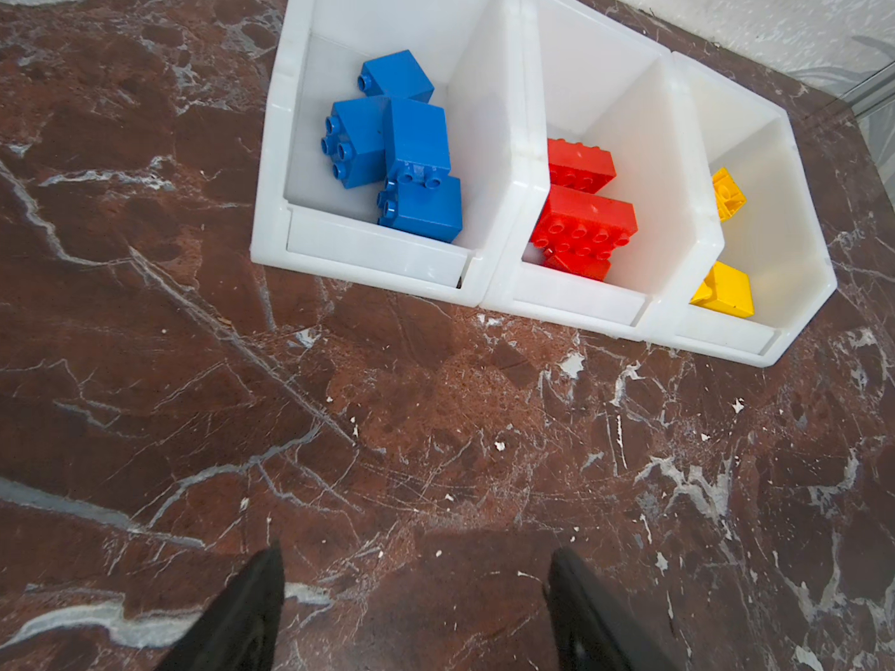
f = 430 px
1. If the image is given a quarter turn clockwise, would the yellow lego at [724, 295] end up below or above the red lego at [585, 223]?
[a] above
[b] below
[b]
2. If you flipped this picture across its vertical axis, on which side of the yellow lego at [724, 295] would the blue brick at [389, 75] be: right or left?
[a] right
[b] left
[a]
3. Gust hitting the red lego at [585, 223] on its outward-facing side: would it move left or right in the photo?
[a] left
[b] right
[a]
